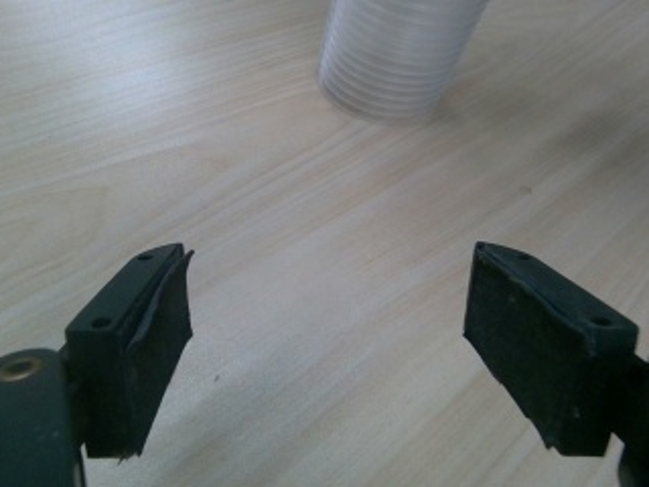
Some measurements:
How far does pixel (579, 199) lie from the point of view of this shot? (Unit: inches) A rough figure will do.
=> 9 inches
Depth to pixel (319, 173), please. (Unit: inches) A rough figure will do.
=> 8 inches
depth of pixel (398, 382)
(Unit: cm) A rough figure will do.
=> 16 centimeters
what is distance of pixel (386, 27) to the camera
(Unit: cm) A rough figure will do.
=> 20 centimeters
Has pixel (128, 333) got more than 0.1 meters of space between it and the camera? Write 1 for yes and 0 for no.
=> 0
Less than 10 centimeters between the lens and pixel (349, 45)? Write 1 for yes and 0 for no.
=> 0
